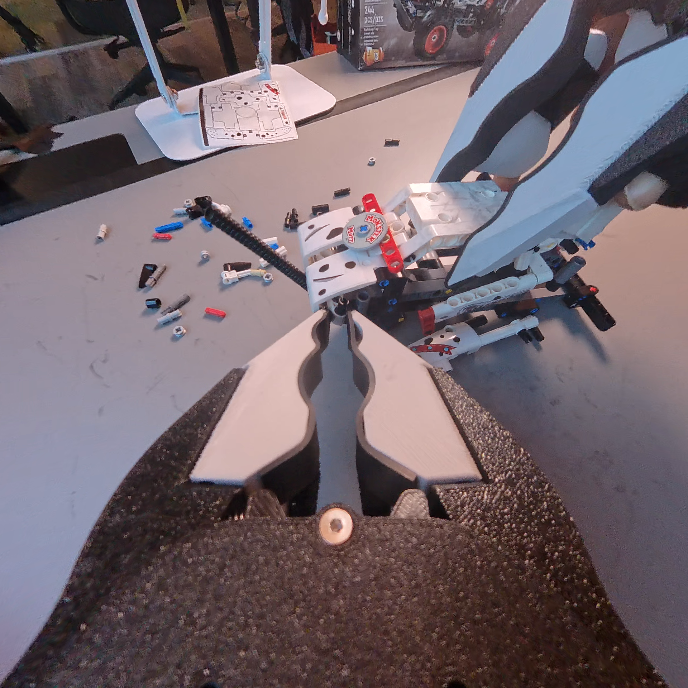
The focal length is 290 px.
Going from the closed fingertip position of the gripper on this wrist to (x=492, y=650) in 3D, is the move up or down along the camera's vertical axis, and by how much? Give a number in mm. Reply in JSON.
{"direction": "down", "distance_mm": 56}

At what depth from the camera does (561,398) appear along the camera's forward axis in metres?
0.18

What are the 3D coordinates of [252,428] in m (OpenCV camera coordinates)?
(-0.024, 0.022, 0.075)

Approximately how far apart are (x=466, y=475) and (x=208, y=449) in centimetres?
6.0

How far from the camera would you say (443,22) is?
383 mm

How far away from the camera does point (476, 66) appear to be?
418 millimetres

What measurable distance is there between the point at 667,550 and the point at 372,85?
542 mm

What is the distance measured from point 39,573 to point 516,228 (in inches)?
11.02

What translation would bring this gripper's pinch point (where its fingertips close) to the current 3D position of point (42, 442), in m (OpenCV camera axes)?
(-0.185, 0.075, 0.024)

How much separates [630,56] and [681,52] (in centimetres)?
1.3

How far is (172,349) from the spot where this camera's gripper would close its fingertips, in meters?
0.14

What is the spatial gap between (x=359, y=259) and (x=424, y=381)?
7.9 centimetres

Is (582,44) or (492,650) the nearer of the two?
(492,650)

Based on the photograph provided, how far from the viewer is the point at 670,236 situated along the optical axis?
249 mm

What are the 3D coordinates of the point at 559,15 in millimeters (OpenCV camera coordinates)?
(84, -128, 113)

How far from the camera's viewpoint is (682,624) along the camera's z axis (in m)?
0.13

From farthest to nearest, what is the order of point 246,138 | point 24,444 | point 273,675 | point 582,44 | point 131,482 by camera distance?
point 246,138 > point 24,444 > point 582,44 > point 131,482 > point 273,675

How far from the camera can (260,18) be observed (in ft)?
1.15

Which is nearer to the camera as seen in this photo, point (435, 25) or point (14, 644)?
point (14, 644)

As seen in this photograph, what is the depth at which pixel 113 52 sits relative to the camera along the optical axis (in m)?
1.50

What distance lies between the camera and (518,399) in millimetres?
185

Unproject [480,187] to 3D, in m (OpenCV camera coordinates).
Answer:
(0.073, -0.084, 0.155)

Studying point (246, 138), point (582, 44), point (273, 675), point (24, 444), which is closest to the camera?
point (273, 675)

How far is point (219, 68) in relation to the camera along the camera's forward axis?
2.04m

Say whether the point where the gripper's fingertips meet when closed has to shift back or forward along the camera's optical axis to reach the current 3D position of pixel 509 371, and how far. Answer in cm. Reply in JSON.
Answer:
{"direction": "forward", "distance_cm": 4.1}

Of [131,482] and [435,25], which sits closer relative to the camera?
[131,482]

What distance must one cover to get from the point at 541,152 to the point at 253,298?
20.7 cm
